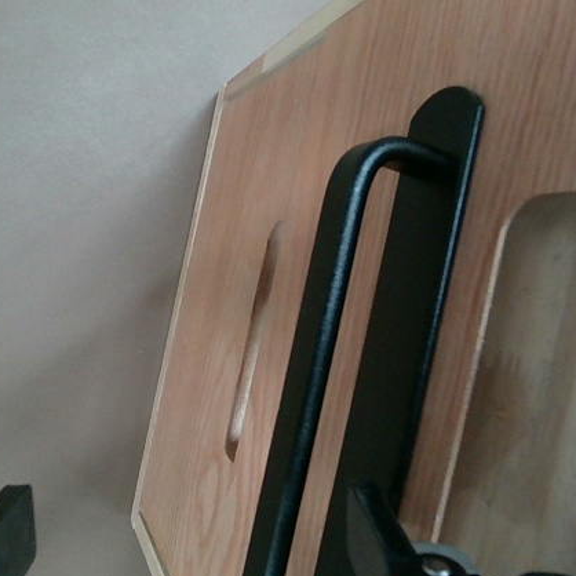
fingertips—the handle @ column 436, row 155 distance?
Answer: 11.7 cm.
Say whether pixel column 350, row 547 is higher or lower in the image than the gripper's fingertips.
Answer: Lower.
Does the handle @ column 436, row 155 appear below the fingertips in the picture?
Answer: No.
